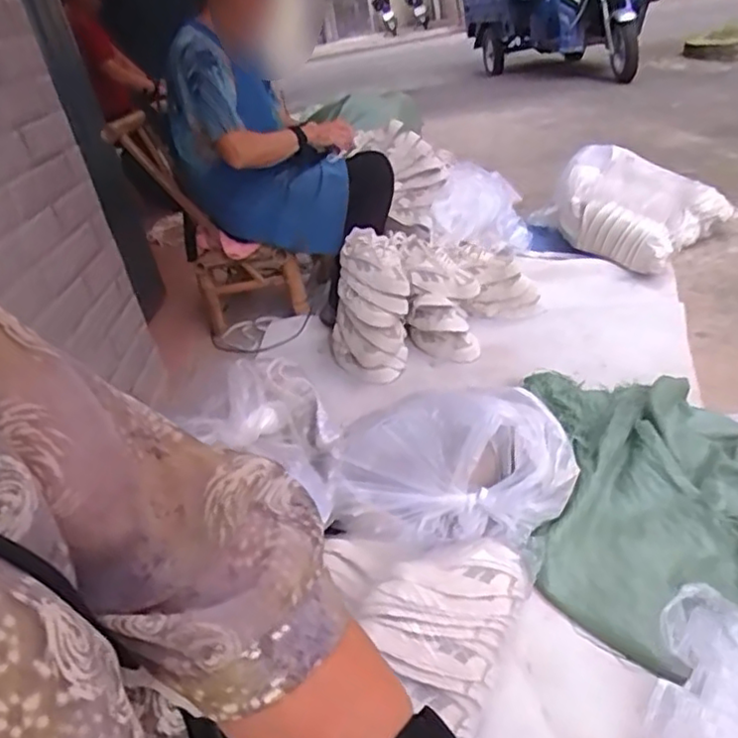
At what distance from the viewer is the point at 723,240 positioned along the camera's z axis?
2010 millimetres

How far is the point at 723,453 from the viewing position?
111.7cm

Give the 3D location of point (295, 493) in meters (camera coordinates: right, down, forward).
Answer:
(-0.035, 0.059, 0.308)

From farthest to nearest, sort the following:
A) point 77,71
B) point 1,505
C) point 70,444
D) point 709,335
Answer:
1. point 77,71
2. point 709,335
3. point 70,444
4. point 1,505

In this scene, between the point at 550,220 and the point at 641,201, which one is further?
the point at 550,220

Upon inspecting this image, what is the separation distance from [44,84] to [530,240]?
4.886 feet

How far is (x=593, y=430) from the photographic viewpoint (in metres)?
1.18

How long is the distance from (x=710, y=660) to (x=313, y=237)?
123.4cm

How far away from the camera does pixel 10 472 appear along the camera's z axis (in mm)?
204

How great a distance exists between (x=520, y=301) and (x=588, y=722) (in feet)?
3.63

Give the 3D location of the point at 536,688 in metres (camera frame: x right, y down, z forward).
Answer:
(0.215, 0.412, 0.834)

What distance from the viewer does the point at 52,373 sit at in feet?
0.80

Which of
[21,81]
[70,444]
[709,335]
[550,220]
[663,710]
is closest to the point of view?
[70,444]

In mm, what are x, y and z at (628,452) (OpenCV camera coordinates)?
(453, 146, 1132)

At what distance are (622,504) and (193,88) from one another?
1.26 m

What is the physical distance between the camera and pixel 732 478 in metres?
1.08

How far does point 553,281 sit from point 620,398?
750 mm

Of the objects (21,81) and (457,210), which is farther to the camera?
(457,210)

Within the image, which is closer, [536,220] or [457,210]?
[457,210]

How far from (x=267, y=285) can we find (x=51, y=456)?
156.8cm

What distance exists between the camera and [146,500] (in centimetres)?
25.5

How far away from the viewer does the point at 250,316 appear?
1799 millimetres

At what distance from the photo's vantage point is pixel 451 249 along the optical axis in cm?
166.2
